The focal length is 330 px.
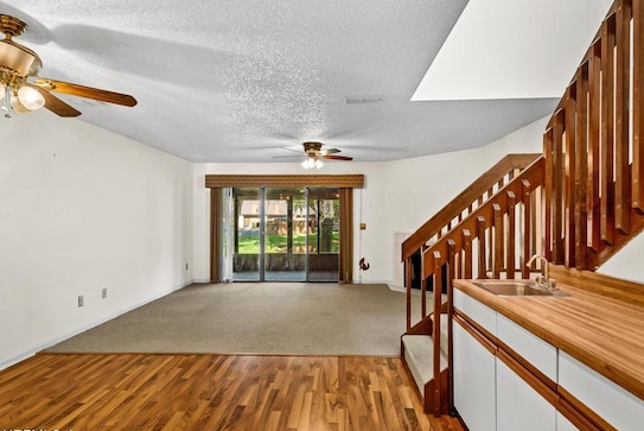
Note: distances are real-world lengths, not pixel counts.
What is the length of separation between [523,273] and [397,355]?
1.46 metres

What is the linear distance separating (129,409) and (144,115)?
9.13 feet

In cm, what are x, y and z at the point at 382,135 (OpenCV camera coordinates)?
(82, -108, 443)

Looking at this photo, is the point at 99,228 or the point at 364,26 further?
the point at 99,228

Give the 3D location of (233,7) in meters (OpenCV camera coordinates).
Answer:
(-0.46, -1.09, 1.72)

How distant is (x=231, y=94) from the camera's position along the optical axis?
295 cm

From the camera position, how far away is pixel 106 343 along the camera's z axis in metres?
3.59

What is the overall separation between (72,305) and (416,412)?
375cm

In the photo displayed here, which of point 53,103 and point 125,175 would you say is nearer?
point 53,103

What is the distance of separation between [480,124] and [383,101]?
1.50m

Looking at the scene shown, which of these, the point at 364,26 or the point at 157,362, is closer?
the point at 364,26

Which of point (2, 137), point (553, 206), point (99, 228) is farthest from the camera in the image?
point (99, 228)

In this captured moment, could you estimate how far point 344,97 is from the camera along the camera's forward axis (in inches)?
118

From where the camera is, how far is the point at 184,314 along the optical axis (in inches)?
182

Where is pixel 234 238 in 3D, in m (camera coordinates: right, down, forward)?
(-1.84, 0.46, 7.07)

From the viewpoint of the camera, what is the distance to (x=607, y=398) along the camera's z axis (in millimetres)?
951

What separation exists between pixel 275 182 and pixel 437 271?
4.65m

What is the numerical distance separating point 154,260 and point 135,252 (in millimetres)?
536

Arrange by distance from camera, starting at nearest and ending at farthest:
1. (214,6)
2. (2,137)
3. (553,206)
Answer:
1. (214,6)
2. (553,206)
3. (2,137)

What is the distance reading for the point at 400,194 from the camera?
20.4ft

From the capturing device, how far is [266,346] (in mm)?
3482

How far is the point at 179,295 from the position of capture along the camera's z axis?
225 inches

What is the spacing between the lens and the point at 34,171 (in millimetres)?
3336
